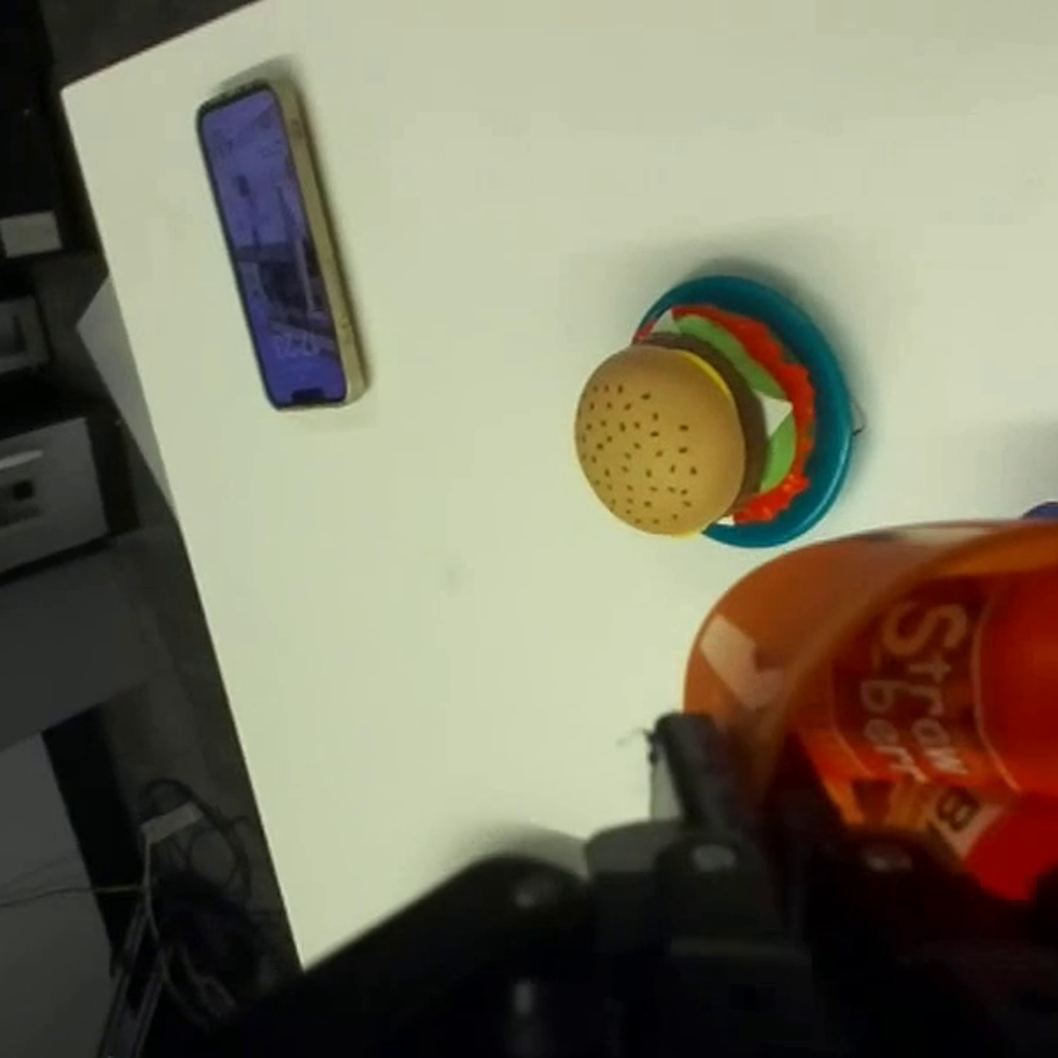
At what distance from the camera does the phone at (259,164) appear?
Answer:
594 millimeters
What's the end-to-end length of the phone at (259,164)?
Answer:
146 millimeters
